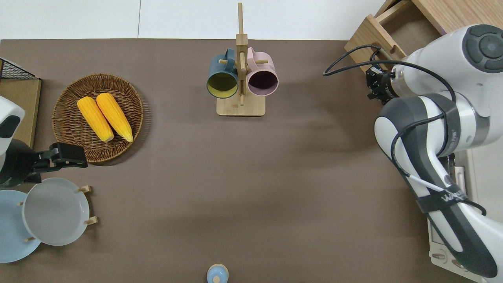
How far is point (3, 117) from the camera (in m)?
0.339
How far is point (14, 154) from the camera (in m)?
0.376
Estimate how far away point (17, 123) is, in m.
0.356
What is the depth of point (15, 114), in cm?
34.8
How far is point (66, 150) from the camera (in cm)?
43.9
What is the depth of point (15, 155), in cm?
37.8
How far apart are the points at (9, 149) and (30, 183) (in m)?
0.161
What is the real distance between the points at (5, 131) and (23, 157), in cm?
6.1
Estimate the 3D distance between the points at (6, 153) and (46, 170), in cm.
8.0
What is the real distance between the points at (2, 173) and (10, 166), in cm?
1.2
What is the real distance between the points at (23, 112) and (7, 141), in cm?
4.2
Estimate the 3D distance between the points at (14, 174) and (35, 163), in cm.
3.9
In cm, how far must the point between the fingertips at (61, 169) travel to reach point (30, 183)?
5.1
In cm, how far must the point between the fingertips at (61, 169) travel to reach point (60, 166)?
7.7
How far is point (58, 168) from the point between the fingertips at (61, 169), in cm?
7.9
